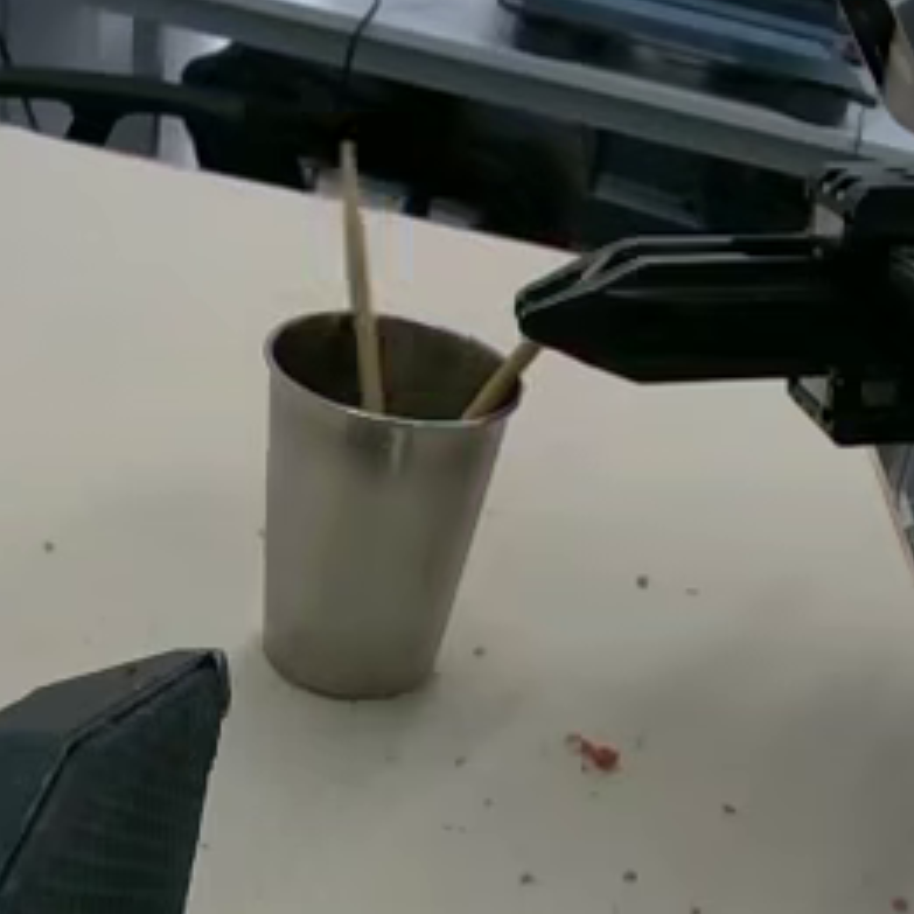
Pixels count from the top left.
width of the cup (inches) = 2
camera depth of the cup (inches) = 13
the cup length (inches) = 4
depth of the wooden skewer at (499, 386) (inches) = 13
